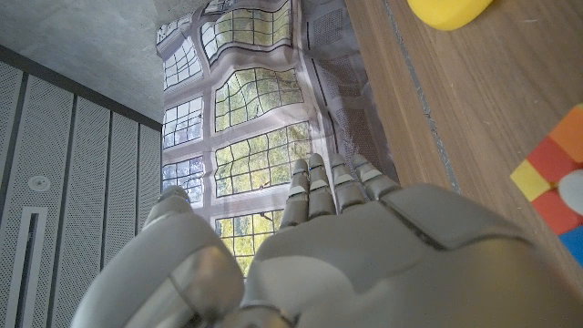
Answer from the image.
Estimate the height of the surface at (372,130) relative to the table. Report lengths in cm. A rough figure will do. 3 cm
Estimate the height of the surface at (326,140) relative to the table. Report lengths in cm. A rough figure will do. 17 cm
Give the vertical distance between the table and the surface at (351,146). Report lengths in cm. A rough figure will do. 10 cm
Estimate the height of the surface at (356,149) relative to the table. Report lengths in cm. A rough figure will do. 9 cm
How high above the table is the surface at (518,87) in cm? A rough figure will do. 0 cm
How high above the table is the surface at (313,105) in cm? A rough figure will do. 18 cm
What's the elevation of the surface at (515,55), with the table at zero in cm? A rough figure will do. 0 cm
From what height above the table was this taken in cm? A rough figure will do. 16 cm
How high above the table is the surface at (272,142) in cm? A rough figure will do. 33 cm
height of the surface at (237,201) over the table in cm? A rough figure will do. 47 cm
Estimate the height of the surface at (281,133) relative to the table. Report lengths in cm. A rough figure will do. 29 cm
